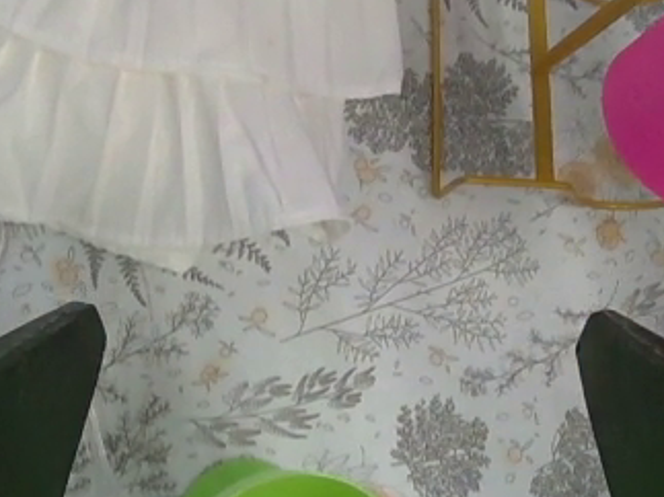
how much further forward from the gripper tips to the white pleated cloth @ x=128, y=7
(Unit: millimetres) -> 282 mm.
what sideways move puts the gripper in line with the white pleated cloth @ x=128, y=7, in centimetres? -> 11.4 cm left.
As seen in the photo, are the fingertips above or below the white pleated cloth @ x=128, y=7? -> Below.
